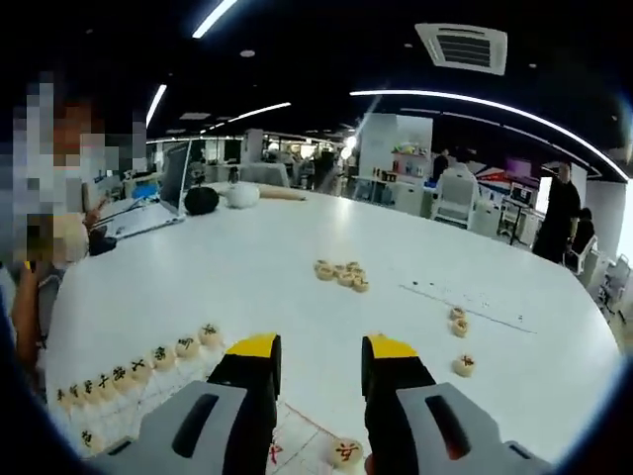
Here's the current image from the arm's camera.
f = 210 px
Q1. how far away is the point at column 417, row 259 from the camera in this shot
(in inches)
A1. Around 17.2 in.

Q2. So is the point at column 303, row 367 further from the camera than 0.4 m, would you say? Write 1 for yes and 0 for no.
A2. 0

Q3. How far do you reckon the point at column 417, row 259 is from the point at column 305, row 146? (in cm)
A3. Around 536.4 cm.

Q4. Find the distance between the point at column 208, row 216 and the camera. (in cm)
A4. Around 65.6 cm.

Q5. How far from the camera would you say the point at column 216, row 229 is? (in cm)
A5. Around 53.5 cm.

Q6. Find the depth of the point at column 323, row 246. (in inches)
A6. Around 18.7 in.

